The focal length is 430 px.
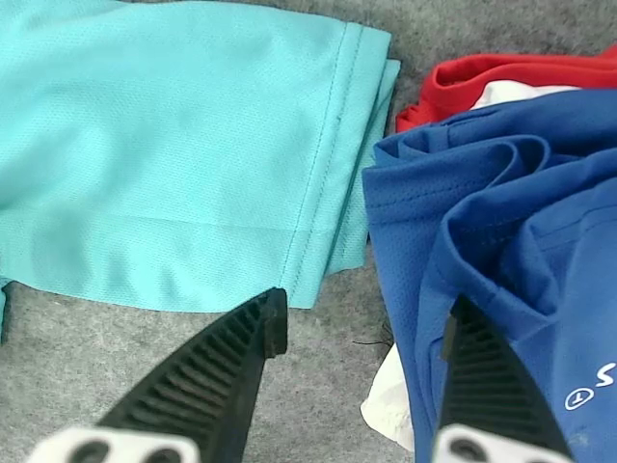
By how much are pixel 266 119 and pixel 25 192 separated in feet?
0.395

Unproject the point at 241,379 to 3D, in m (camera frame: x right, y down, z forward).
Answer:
(-0.017, 0.032, 0.095)

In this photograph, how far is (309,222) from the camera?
214 mm

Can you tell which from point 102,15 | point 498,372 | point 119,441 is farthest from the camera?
point 102,15

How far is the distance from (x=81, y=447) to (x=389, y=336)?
18.7 cm

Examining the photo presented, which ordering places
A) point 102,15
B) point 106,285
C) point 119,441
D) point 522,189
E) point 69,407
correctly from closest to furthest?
1. point 119,441
2. point 522,189
3. point 102,15
4. point 106,285
5. point 69,407

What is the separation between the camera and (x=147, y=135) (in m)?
0.199

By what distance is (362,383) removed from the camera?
9.89 inches

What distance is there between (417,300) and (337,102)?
0.099 m

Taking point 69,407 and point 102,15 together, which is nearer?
point 102,15

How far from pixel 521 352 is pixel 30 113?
8.69 inches

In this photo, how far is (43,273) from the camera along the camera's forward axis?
222 millimetres

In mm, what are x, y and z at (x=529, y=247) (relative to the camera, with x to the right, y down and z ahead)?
(56, 4, 116)

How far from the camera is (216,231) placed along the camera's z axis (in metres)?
0.216

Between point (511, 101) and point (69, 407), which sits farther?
point (69, 407)

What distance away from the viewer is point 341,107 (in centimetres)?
19.5

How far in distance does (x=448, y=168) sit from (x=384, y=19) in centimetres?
9.1

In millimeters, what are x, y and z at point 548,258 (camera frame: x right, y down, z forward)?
(66, 8, 124)

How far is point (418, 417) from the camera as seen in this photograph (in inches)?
5.84

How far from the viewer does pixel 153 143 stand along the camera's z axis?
0.200 metres

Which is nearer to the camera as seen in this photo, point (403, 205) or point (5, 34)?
point (403, 205)

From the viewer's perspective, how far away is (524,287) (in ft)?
0.377

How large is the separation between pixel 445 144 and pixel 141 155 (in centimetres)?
13.9
